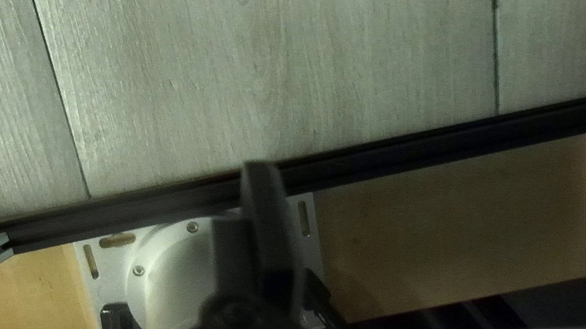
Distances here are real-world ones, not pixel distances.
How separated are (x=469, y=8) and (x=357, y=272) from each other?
0.718ft

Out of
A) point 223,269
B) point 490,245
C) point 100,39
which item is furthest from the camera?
point 490,245

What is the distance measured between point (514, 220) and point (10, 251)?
0.395 m

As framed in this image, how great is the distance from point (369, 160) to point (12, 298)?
300 millimetres

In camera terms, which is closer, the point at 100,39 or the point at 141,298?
the point at 100,39

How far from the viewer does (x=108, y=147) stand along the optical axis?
0.473 meters

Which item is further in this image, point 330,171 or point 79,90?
point 330,171

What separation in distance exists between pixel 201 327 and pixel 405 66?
1.353ft

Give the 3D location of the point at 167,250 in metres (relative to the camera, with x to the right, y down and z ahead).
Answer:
(-0.092, 0.063, 0.479)

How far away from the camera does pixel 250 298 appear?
110mm

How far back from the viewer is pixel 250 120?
0.487m

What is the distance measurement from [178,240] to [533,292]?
1.033 ft

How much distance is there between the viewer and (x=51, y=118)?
1.500ft

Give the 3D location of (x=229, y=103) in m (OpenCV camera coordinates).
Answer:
(-0.046, -0.044, 0.479)

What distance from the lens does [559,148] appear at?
544 millimetres

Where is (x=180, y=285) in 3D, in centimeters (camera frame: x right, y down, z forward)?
(-7.3, 7.9, 42.5)

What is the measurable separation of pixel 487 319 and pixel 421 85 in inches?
8.76

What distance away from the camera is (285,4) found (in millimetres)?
460

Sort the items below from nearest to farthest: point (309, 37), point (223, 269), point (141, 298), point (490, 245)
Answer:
point (223, 269) < point (309, 37) < point (141, 298) < point (490, 245)

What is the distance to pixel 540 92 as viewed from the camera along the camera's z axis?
52.4 centimetres

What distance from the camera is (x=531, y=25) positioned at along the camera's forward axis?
1.644 ft

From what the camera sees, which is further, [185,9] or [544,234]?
[544,234]

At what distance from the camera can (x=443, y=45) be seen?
494 millimetres
